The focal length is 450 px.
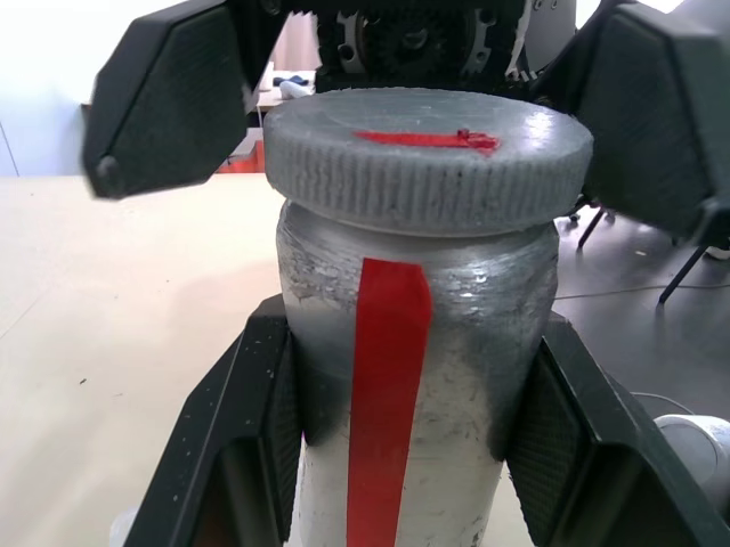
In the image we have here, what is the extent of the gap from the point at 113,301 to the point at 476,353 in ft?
1.218

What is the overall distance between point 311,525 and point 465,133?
7.9cm

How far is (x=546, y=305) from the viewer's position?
66mm

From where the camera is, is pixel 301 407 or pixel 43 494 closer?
pixel 301 407

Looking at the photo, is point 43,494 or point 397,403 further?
point 43,494

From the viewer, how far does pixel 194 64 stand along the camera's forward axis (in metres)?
0.073

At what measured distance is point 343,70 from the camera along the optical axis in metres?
0.119

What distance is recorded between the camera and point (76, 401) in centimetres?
26.4

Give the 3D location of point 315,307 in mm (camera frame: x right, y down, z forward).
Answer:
(-7, 5, 63)

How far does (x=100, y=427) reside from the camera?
0.248 metres

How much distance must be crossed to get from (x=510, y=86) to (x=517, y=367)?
74mm

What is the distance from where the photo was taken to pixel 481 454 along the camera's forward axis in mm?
73

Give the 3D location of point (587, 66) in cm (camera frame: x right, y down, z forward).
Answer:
(4.1, -3.8, 8.1)

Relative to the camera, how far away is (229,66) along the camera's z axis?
84 millimetres

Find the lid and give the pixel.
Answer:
(427, 161)

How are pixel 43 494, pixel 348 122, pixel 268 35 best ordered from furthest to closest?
1. pixel 43 494
2. pixel 268 35
3. pixel 348 122

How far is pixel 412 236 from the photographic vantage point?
0.056m
